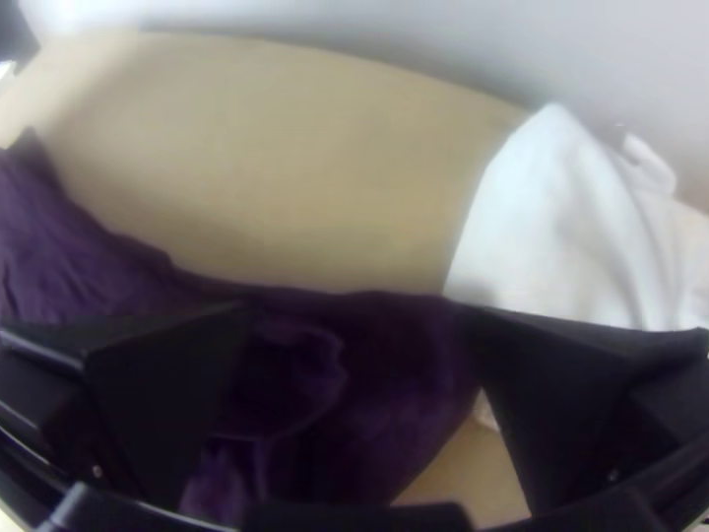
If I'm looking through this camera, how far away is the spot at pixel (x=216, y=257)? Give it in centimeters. It's about 22.3 centimeters away.
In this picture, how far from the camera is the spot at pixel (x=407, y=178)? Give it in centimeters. It's roughly 25.0 centimeters from the lens.
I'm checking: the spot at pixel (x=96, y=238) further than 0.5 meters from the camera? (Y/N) N
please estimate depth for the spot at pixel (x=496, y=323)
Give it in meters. Approximately 0.080 meters.
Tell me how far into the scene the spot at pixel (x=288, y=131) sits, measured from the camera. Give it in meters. 0.265 meters, roughly.
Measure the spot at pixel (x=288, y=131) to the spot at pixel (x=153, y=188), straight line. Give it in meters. Best guess: 0.126 meters.
